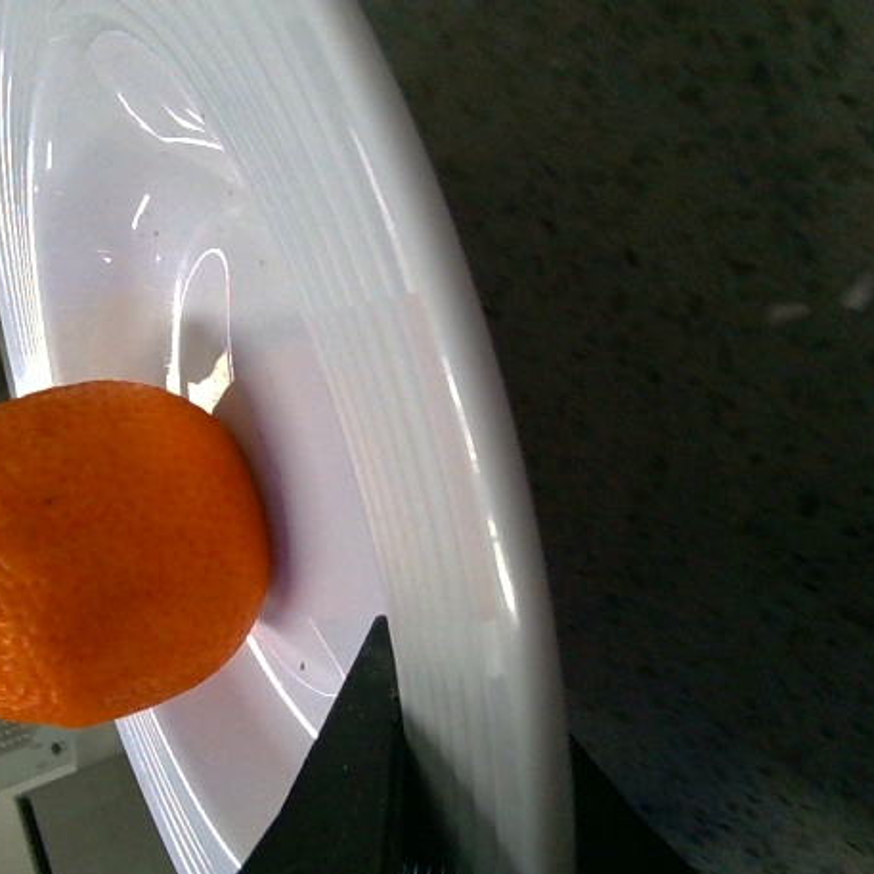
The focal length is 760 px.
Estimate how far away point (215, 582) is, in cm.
14.7
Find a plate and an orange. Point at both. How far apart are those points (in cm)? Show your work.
Plate: pixel (217, 218), depth ≈ 14.6 cm
Orange: pixel (88, 544), depth ≈ 13.5 cm
Gap in the image plane ≈ 6.5 cm
Depth gap = 14.6 - 13.5 = 1.1 cm
Straight-line distance = √(gap in the image plane² + depth gap²) = √(6.5² + 1.1²) = 6.6 cm
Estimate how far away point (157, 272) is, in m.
0.176
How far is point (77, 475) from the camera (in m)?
0.139
